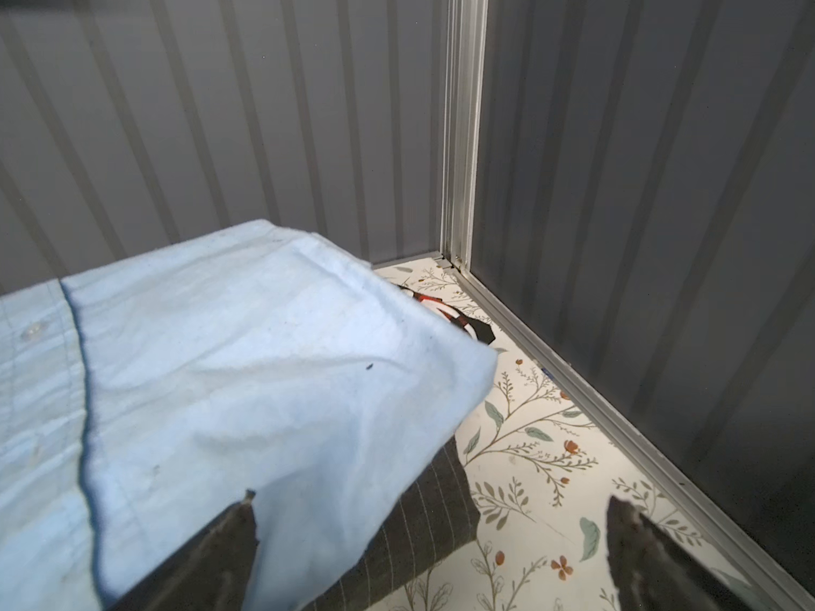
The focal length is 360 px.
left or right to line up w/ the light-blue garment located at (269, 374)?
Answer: Left.
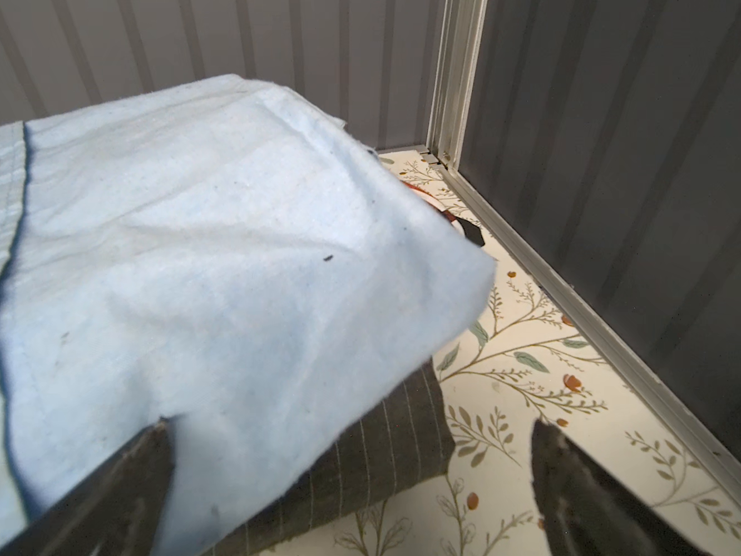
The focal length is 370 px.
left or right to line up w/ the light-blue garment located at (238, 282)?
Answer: Left.
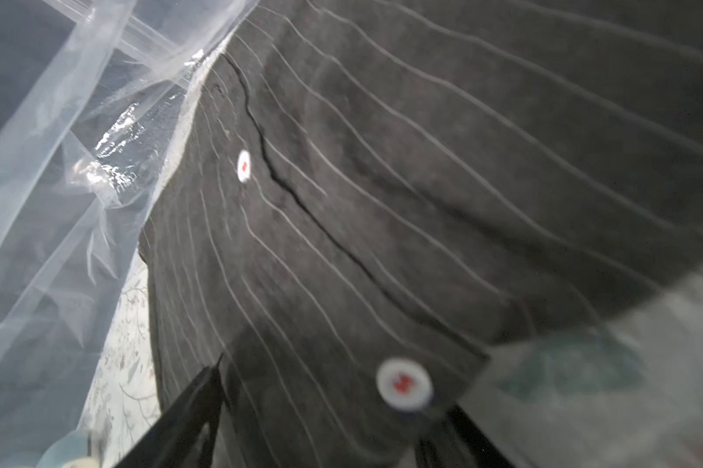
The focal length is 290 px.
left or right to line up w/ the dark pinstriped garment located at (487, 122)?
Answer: Right.
